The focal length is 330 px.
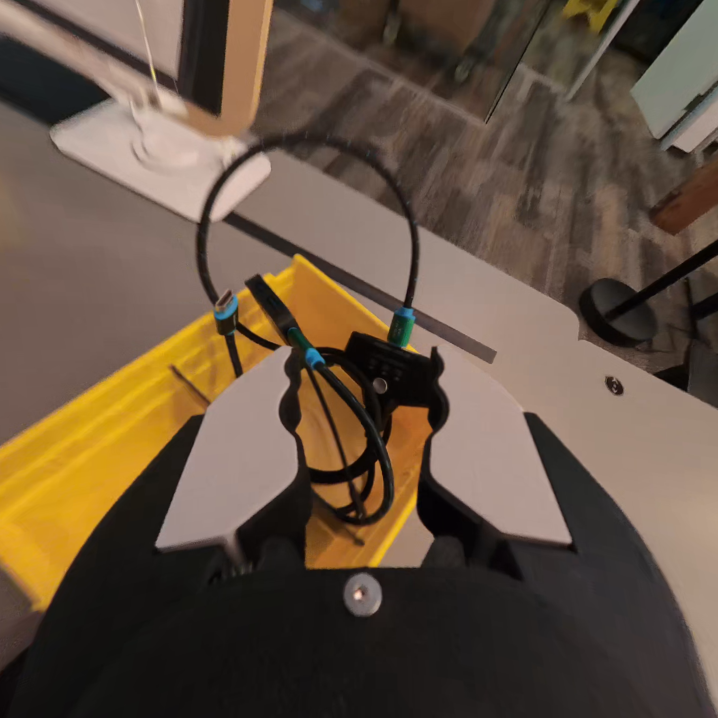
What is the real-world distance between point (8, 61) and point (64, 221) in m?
0.298

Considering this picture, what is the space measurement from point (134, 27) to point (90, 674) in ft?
1.379

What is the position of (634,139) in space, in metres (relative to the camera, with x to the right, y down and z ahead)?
(2.413, -1.901, 2.821)

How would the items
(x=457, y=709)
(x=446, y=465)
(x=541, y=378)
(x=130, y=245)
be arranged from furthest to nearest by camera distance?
(x=541, y=378) > (x=130, y=245) > (x=446, y=465) > (x=457, y=709)

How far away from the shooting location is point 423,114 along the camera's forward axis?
2152mm

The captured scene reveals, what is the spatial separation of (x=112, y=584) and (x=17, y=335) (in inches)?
15.25

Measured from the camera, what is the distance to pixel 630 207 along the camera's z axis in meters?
2.239

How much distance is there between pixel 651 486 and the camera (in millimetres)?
427

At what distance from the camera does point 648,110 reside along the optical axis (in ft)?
10.134

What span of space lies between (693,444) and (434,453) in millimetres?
651

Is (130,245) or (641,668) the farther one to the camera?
(130,245)

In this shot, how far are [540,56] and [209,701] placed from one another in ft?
15.416

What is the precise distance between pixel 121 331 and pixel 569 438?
54.0cm

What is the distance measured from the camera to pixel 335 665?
0.138 ft

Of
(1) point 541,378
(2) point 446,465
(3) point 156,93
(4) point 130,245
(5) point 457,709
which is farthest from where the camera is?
(1) point 541,378

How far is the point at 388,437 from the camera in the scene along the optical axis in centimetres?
33.1

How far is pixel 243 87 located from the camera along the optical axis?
28.7 cm

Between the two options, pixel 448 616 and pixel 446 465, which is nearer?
pixel 448 616

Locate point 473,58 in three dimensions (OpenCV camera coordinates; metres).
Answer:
(0.839, -2.159, 2.396)

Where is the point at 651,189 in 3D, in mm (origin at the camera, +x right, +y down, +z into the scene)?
(2234, -1281, 2447)

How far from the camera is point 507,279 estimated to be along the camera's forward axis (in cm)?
52.0

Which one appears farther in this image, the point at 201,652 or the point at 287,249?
the point at 287,249

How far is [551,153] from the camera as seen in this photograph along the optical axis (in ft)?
7.649
